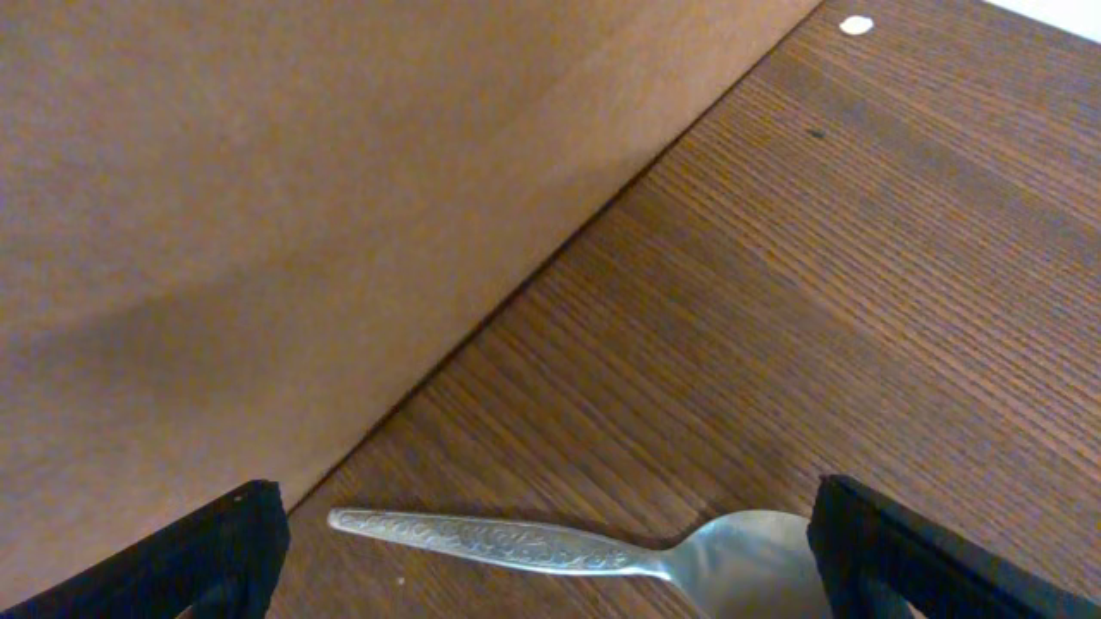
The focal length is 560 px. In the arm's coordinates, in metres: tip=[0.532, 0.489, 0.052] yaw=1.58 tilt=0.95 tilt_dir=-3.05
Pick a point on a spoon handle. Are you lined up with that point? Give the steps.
Spoon handle: at (534, 547)
Where the gripper would land, going straight down: (572, 540)
Error right in the image: about -0.010 m
Error up in the image: about -0.002 m
Image right, in the arm's axes = (cos(yaw), sin(yaw)) = (cos(1.58), sin(1.58)) = (-0.009, 1.000)
Image up, in the arm's axes = (-sin(yaw), cos(yaw)) = (-1.000, -0.009)
Move = error right * image right + error up * image up = -0.010 * (-0.009, 1.000) + (-0.002) * (-1.000, -0.009) = (0.002, -0.010) m
New position = tip + move = (0.532, 0.489) + (0.002, -0.010) = (0.534, 0.479) m
Length of the move = sqrt(0.002^2 + (-0.010)^2) = 0.010 m
Lined up (within 0.02 m)? 0.010 < 0.02, so yes
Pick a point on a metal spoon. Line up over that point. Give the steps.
Metal spoon: at (744, 569)
Where the gripper would land, going straight down: (572, 540)
Error right in the image: about 0.042 m
Error up in the image: about -0.007 m
Image right, in the arm's axes = (cos(yaw), sin(yaw)) = (cos(1.58), sin(1.58)) = (-0.009, 1.000)
Image up, in the arm's axes = (-sin(yaw), cos(yaw)) = (-1.000, -0.009)
Move = error right * image right + error up * image up = 0.042 * (-0.009, 1.000) + (-0.007) * (-1.000, -0.009) = (0.007, 0.042) m
New position = tip + move = (0.532, 0.489) + (0.007, 0.042) = (0.539, 0.531) m
Length of the move = sqrt(0.007^2 + 0.042^2) = 0.043 m
Lined up to begin with (within 0.02 m)? 0.043 >= 0.02, so no
